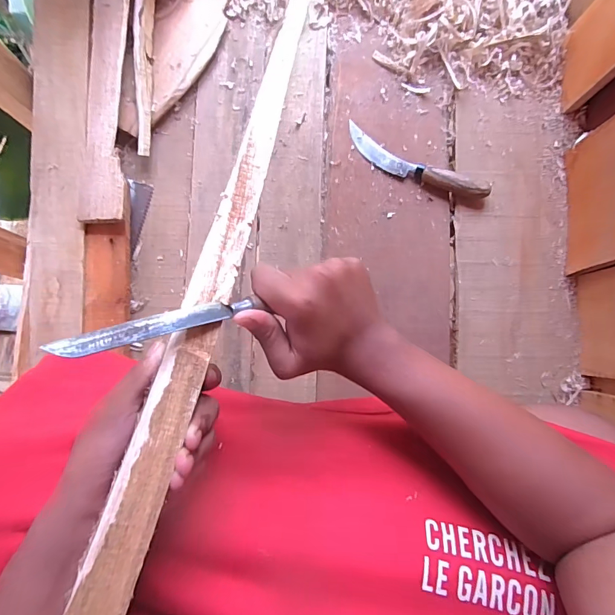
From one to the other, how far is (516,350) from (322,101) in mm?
423

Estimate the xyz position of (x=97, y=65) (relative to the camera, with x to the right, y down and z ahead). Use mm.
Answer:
(-254, -295, 492)

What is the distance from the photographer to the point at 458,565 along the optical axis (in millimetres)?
313

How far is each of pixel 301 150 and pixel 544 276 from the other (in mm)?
372

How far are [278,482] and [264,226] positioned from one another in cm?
32.6

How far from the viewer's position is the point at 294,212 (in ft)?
1.74

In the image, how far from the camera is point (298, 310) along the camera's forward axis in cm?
28.3

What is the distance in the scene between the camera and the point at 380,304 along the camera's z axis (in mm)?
525

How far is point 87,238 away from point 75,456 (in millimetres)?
302

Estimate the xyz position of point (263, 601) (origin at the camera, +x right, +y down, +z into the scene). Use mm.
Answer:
(-34, 235, 313)

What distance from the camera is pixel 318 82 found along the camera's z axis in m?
0.54

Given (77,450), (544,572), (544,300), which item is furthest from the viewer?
(544,300)

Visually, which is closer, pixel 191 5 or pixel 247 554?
pixel 247 554

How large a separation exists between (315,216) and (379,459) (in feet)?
1.04

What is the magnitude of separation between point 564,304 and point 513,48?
1.182 ft

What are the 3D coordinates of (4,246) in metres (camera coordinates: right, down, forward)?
(-0.350, -0.070, 0.472)

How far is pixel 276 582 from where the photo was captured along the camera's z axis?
0.32 meters

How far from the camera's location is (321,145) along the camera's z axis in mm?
533

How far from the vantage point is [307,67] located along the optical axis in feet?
1.79

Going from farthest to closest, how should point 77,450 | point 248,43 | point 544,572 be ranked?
point 248,43 → point 544,572 → point 77,450

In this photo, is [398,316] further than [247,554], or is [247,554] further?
[398,316]

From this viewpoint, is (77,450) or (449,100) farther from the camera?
(449,100)

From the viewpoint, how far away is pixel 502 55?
0.53 metres
